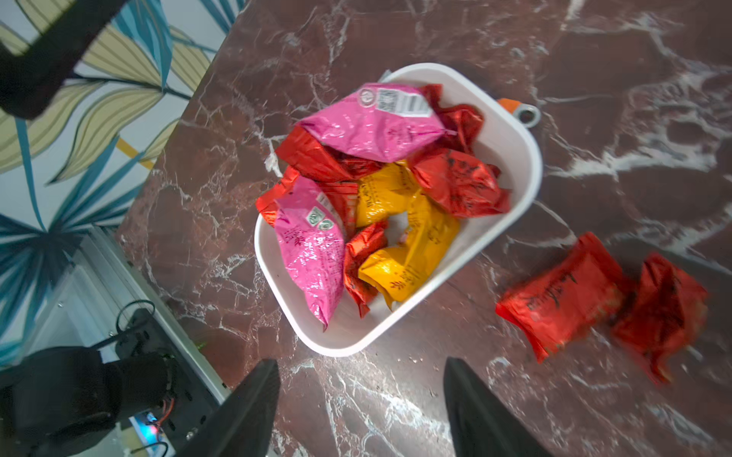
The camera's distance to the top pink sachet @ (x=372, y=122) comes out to 21 cm.
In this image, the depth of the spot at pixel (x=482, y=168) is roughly 21 cm.
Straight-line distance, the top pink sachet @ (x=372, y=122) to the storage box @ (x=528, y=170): 12 cm.
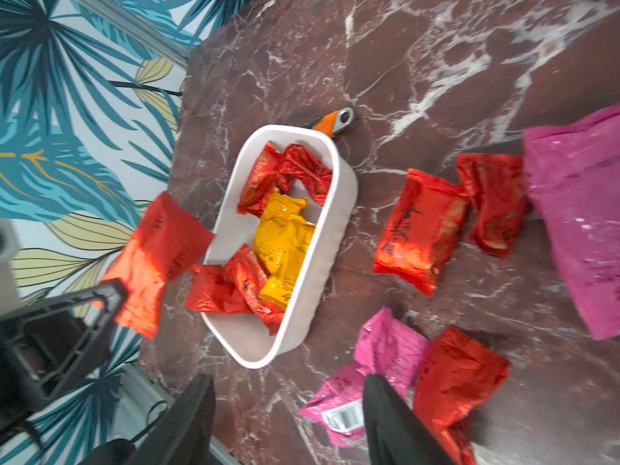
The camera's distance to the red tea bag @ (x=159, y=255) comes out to 19 cm.
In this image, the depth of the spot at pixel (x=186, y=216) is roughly 21 cm.
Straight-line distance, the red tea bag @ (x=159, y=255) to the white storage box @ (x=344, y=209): 18 cm.
